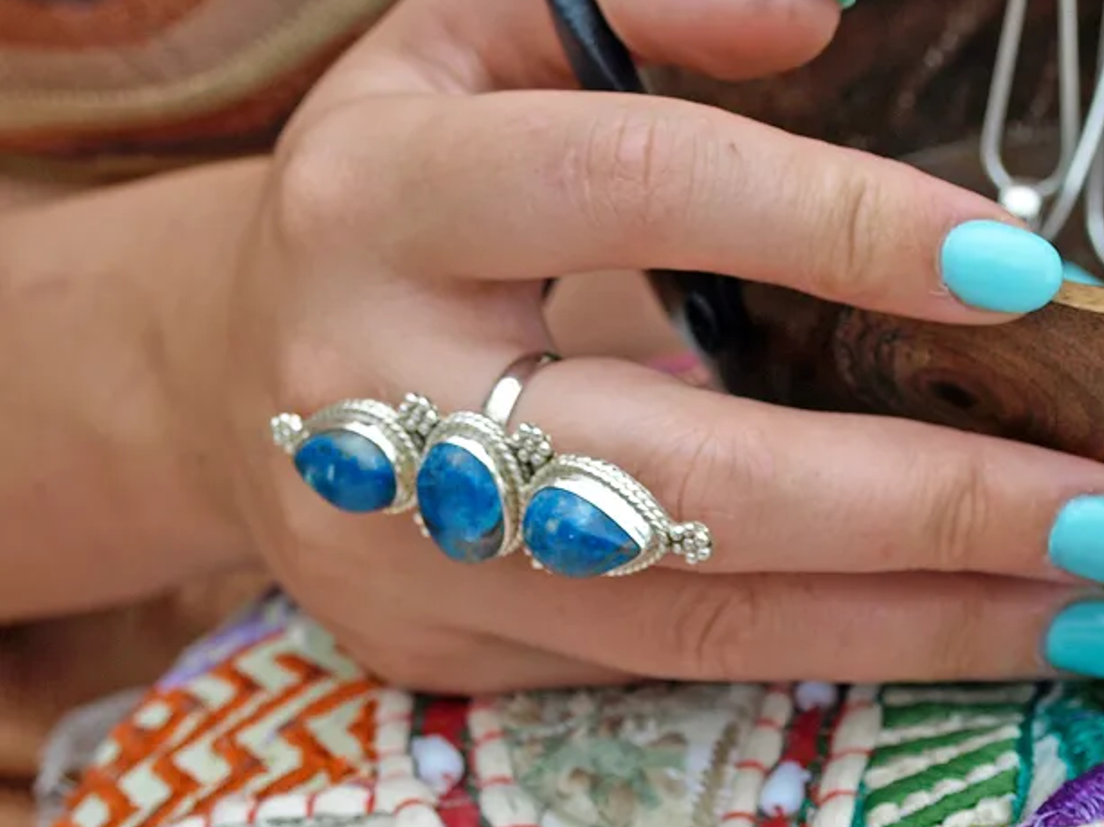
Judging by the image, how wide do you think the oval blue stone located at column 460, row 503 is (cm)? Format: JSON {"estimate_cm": 1.1}
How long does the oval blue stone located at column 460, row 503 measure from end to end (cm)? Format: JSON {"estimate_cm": 1.6}
